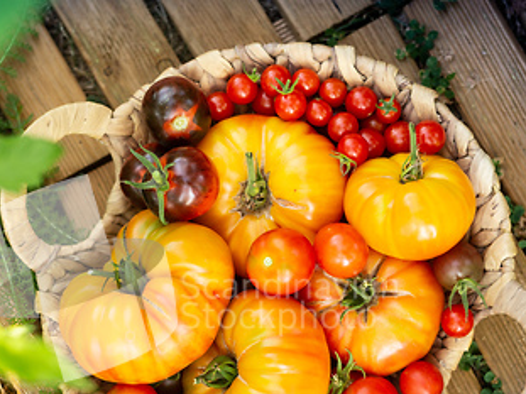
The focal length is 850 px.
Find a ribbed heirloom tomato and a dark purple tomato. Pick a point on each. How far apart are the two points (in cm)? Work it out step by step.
Ribbed heirloom tomato: pixel (149, 301), depth ≈ 49.6 cm
Dark purple tomato: pixel (183, 185), depth ≈ 50.0 cm
Difference in the image plane ≈ 7.1 cm
Depth difference = 50.0 - 49.6 = 0.4 cm
Straight-line distance = sqrt(difference in the image plane^2 + depth difference^2) = sqrt(7.1^2 + 0.4^2) = 7.1 cm
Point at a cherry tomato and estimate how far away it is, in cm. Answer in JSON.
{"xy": [281, 262], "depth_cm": 49.2}
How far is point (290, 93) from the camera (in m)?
0.529
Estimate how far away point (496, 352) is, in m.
0.587
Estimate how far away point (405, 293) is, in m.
0.514
